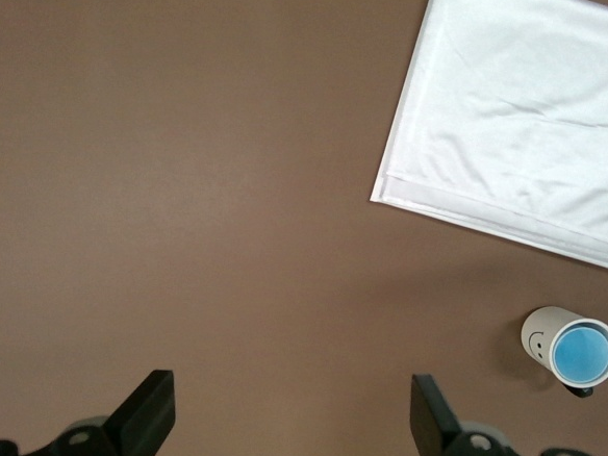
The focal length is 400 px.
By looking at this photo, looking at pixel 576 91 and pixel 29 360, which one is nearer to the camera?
pixel 576 91

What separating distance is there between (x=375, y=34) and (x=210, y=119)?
26.6 centimetres

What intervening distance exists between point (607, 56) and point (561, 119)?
10.8 cm

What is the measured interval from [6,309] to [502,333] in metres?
0.76

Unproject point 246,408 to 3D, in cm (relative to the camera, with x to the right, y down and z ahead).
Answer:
(-8.9, 28.0, 61.8)

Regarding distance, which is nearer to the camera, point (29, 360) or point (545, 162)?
point (545, 162)

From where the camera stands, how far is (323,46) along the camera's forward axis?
1.921 feet

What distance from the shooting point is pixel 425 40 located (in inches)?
22.81

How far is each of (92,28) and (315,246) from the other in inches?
17.60

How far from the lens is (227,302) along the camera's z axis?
1.999 feet

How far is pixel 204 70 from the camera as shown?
0.59 m

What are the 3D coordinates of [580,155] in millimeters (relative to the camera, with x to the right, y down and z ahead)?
(409, -107, 580)

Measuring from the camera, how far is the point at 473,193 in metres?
0.59

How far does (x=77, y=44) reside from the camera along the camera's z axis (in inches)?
23.37

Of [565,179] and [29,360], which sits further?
[29,360]

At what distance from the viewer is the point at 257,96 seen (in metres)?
0.59

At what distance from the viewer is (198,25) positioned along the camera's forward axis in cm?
58.8

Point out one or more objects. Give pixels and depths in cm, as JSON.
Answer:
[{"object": "mug", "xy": [541, 336], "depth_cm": 54.6}, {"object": "blue cup", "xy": [584, 353], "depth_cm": 51.4}]
